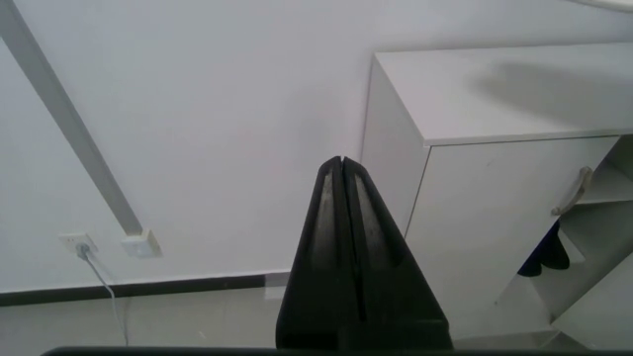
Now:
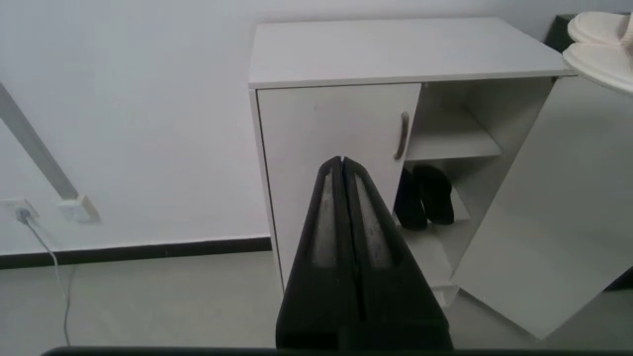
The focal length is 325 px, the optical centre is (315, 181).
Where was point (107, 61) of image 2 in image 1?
[196, 93]
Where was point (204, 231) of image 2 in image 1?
[269, 264]
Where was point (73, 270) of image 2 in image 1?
[128, 302]
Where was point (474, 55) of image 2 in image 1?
out of view
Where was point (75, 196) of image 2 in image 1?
[140, 231]
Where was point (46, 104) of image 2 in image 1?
[124, 139]
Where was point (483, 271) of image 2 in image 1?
[599, 319]
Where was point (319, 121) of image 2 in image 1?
[488, 177]
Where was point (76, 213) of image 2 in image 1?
[140, 248]
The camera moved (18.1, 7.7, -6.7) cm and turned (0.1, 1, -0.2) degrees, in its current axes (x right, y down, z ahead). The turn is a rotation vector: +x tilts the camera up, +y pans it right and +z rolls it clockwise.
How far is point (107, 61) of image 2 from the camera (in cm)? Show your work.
Same point in image 1: (196, 93)
Lens distortion: small
With the camera's turn undone = (196, 93) rotated by (-0.1, -1, 0.2) degrees = (190, 93)
Disparity in x = 190 - 107 = 83 px
Pixels from centre = 190 - 315 = -125 px
Depth = (focal length · move right - pixels from centre · move ahead) / disparity = (325 · 18.1 - (-125) · (-6.7)) / 83 = (5882.5 - 837.5) / 83 = 5045 / 83 = 60.8 cm
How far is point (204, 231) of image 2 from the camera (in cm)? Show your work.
Same point in image 1: (269, 264)
Lens distortion: small
With the camera's turn undone = (269, 264) rotated by (-0.1, -1, 0.2) degrees = (263, 265)
Disparity in x = 263 - 204 = 59 px
Pixels from centre = 263 - 315 = -52 px
Depth = (focal length · move right - pixels from centre · move ahead) / disparity = (325 · 18.1 - (-52) · (-6.7)) / 59 = (5882.5 - 348.4) / 59 = 5534.1 / 59 = 93.8 cm
